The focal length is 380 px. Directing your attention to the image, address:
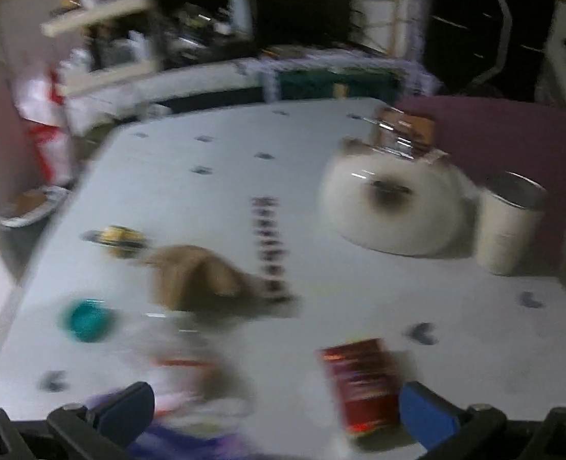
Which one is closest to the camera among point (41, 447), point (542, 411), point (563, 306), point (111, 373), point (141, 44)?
point (41, 447)

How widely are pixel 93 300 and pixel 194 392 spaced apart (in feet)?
0.546

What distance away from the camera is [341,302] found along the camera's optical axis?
379 mm

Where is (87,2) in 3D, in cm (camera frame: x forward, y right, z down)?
(85.9, -55.2, -68.7)

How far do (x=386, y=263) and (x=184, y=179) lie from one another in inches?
14.60

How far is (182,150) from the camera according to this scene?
740 mm

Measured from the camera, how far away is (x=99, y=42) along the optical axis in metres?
0.929

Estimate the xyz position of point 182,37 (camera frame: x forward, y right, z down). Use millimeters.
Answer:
(990, -286, -574)

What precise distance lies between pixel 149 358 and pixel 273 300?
139 millimetres

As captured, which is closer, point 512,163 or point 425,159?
point 425,159

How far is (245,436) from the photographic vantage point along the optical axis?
0.864ft

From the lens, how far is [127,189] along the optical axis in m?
0.623

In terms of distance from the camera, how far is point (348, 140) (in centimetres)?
43.7

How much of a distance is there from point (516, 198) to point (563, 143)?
96.7 centimetres

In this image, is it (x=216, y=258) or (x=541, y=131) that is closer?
(x=216, y=258)

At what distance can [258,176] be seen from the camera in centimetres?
61.8

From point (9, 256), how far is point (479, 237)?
57.23 inches

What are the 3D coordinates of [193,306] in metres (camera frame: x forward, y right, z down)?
(0.378, -0.093, 0.077)

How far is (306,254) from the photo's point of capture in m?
0.446

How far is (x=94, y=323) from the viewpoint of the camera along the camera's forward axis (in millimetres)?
354

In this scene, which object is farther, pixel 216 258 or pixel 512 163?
pixel 512 163

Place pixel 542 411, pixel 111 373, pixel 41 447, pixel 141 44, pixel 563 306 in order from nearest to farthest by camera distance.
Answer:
pixel 41 447
pixel 542 411
pixel 111 373
pixel 563 306
pixel 141 44

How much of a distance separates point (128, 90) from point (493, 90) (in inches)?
42.22
